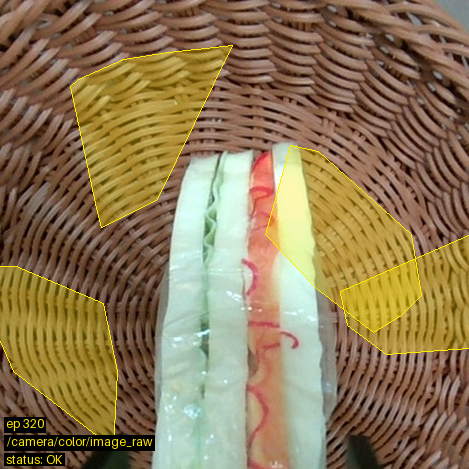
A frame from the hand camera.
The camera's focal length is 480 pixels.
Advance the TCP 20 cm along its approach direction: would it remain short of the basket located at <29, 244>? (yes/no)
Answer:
no
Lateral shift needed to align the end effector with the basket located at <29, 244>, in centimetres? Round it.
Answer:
10 cm left
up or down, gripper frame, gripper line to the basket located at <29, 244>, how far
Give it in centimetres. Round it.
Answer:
7 cm up
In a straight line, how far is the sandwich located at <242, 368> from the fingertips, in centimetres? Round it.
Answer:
roughly 4 cm
